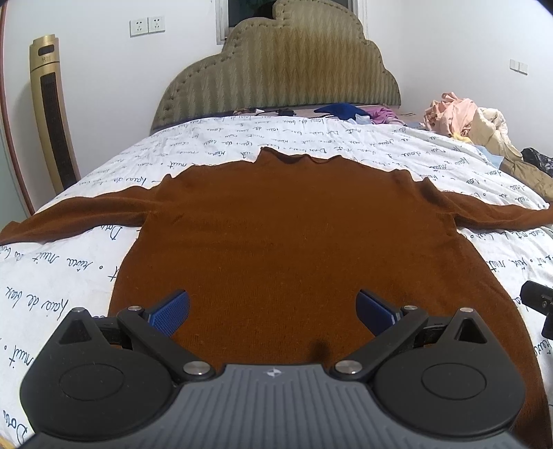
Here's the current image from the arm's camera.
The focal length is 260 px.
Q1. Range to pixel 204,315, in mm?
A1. I'd estimate 197 millimetres.

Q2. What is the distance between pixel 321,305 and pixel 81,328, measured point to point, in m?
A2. Just about 0.176 metres.

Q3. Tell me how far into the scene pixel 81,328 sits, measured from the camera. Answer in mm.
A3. Looks like 74 millimetres.

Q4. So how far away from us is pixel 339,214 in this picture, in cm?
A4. Looks like 32.3 centimetres.

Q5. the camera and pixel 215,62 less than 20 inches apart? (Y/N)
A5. N

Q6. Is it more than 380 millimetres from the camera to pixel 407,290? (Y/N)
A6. N

